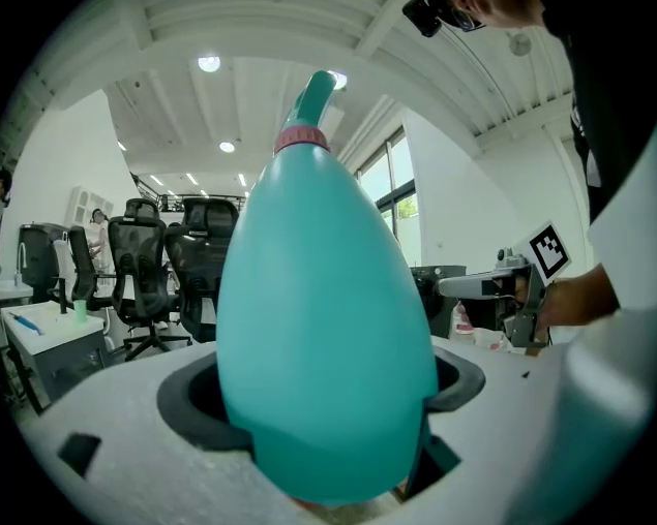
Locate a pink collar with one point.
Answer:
(300, 140)

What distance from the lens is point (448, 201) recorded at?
2010mm

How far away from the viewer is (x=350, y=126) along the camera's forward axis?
3778 millimetres

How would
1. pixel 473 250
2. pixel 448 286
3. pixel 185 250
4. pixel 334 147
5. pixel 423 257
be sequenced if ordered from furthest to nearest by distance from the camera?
pixel 334 147, pixel 423 257, pixel 473 250, pixel 185 250, pixel 448 286

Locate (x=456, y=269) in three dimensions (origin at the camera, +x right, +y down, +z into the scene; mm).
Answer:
(1453, 77, 1475)

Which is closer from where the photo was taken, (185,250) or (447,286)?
(447,286)

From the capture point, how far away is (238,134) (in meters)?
3.84

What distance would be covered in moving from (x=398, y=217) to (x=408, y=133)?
1.94 m

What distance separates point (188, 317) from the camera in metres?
0.71

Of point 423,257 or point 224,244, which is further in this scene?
point 423,257

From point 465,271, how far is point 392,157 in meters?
3.59

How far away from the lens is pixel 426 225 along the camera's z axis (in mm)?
2436

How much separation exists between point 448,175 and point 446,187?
0.21 metres

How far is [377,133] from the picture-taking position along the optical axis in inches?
137.34

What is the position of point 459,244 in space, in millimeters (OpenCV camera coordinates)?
(1924, -265, 1880)

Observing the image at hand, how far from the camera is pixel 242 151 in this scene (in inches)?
179.20

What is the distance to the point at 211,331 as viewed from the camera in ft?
2.43

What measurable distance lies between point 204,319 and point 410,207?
3.88 meters
